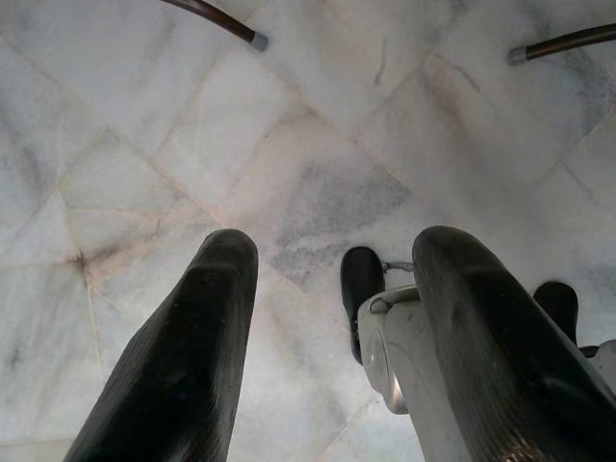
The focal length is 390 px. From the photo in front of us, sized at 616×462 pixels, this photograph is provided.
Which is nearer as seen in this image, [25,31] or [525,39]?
[525,39]

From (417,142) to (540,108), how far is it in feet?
0.687

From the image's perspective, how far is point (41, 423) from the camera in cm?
70.2

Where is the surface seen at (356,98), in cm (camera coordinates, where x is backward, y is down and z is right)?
(-65.4, -22.0, 8.1)

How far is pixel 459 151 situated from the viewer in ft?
2.110

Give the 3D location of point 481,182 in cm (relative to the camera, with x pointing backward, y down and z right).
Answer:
(-64.1, -7.9, 28.6)

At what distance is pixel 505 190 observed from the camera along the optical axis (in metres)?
0.639

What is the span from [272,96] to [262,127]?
0.182 ft

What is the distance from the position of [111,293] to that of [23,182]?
0.258 m

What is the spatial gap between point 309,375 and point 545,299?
15.88 inches

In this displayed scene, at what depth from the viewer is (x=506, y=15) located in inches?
25.21

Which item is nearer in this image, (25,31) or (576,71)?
(576,71)

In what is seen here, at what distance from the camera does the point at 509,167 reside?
25.15 inches

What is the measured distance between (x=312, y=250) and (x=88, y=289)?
0.405 metres

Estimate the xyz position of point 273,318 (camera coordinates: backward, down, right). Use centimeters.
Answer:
(-66.4, 15.0, -5.9)

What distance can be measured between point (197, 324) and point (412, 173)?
625 millimetres

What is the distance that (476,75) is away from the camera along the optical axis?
64.2cm

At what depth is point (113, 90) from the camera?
27.06 inches

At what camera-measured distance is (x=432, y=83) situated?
0.647 metres

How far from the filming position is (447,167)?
2.112 feet
